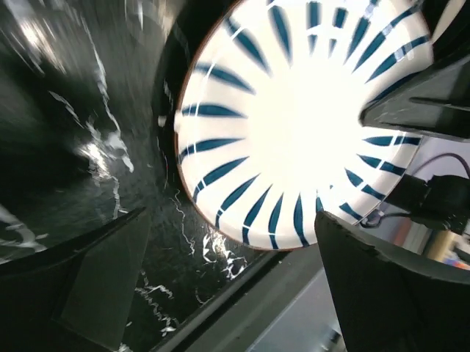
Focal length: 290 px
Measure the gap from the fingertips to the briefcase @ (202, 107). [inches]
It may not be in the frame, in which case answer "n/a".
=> n/a
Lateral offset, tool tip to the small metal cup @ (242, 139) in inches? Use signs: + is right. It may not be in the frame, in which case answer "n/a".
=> n/a
